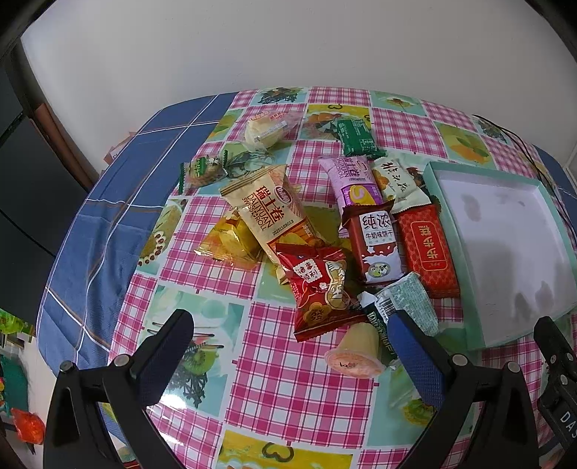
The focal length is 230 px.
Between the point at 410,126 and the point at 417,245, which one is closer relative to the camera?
the point at 417,245

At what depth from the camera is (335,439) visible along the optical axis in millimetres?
128

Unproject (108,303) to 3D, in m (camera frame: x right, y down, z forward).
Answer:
(-0.238, 0.087, 0.222)

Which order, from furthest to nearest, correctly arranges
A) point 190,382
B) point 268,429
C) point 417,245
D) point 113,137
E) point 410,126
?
1. point 113,137
2. point 410,126
3. point 417,245
4. point 190,382
5. point 268,429

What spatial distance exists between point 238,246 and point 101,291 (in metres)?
0.227

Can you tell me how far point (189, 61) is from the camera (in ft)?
1.431

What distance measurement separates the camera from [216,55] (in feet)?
1.375

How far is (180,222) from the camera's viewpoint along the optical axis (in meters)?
0.276

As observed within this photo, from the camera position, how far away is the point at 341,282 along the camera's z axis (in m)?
0.165

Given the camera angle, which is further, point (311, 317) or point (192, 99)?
point (192, 99)

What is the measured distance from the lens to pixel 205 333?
0.197 metres

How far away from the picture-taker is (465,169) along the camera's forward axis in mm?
242

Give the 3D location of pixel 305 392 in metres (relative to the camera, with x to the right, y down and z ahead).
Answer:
(0.014, 0.131, 0.158)

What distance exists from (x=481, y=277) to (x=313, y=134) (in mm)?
308

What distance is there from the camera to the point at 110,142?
70.6 centimetres

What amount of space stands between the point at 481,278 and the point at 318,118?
346 mm

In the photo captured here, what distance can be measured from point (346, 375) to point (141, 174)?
446 mm

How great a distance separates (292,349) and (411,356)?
0.126 m

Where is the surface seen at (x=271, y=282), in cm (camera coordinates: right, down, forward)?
(-1.7, 4.7, 21.9)

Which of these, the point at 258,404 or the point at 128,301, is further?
the point at 128,301

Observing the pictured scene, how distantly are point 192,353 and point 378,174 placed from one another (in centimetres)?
28.2

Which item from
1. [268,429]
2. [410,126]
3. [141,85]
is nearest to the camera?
[268,429]

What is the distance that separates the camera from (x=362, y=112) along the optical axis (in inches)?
14.03
